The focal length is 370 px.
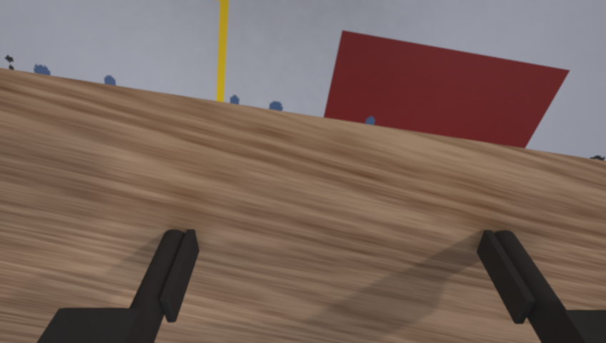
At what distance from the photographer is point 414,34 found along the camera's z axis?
7.8 cm

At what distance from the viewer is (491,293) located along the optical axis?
0.126 metres

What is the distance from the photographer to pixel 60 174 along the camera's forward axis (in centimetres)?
9.9

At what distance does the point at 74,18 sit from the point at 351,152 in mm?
68

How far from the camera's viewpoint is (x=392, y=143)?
0.093m

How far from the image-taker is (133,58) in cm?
8.2

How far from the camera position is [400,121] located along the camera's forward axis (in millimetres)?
90

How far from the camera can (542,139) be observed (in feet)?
0.303

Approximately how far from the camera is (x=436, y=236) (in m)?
0.111

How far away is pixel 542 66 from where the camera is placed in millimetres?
82

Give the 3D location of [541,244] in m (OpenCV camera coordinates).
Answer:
(0.073, 0.022, 0.113)

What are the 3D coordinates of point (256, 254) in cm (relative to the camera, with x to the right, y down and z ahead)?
(-1.4, 2.6, 11.6)

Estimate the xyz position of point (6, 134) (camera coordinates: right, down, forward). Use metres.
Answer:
(-0.074, -0.009, 0.092)
